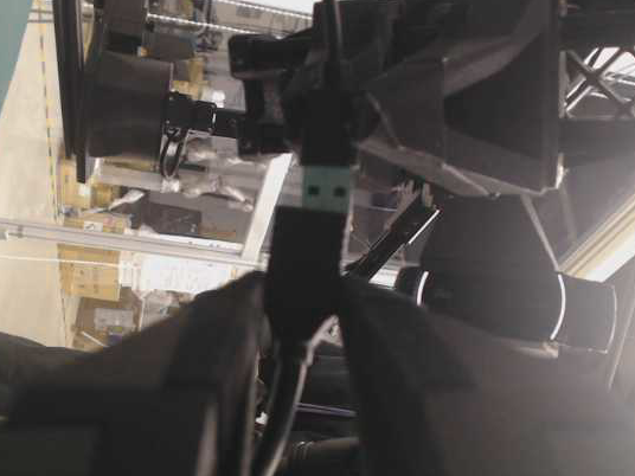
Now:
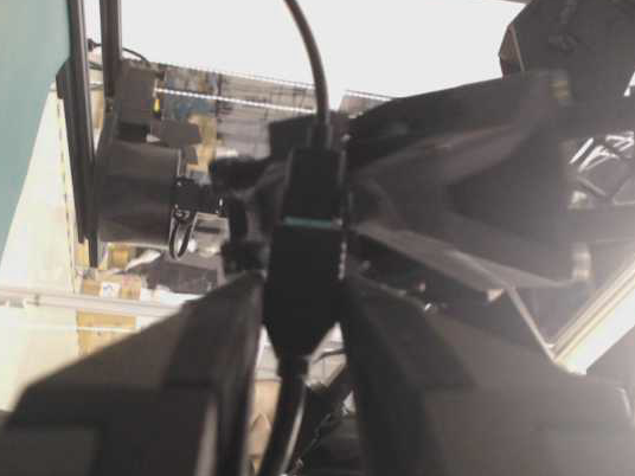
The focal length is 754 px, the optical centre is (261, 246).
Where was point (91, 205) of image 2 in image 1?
[80, 118]
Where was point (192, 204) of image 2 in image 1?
[184, 120]
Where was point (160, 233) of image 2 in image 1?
[151, 149]
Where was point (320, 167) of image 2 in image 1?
moved
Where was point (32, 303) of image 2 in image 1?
[14, 235]
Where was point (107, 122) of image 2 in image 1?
[96, 33]
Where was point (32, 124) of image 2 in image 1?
[21, 18]
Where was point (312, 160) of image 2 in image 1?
moved
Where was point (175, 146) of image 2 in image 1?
[167, 59]
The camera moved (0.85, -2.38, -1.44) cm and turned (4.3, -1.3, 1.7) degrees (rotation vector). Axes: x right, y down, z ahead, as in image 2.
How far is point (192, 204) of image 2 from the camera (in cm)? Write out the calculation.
In image 1: (184, 120)
Lens distortion: small
Corrected for the turn = (184, 120) rotated by (-4.3, 1.3, -1.7) degrees = (199, 180)
Parallax in y = 180 - 204 = -24 px
Pixels from centre = 180 - 246 = -66 px
Depth = (focal length * move down - pixels from centre * move ahead) / parallax = (754 * (-2.38) - (-66) * (-1.44)) / (-24) = (-1794.52 - 95.04) / (-24) = -1889.56 / (-24) = 78.7 cm
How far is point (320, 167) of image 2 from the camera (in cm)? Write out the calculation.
In image 1: it moved, so can't triangulate
Depth by eye ≈ 16.3 cm
